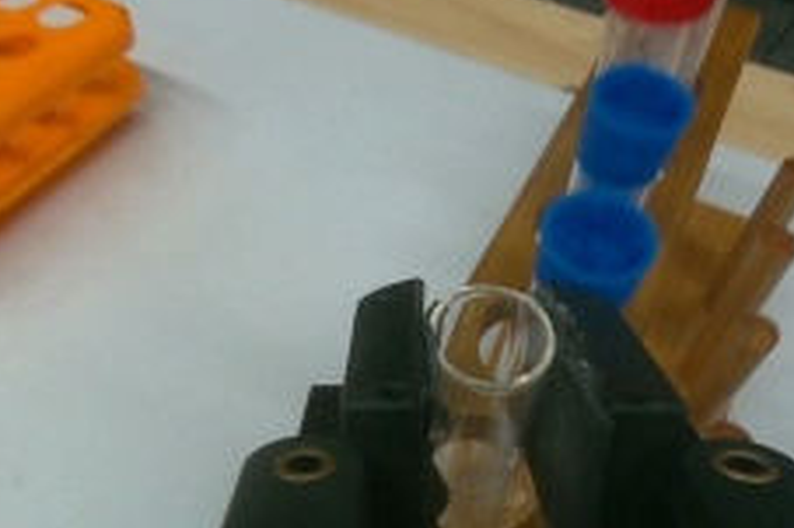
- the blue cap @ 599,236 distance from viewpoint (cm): 8.8
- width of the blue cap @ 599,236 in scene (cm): 1.3
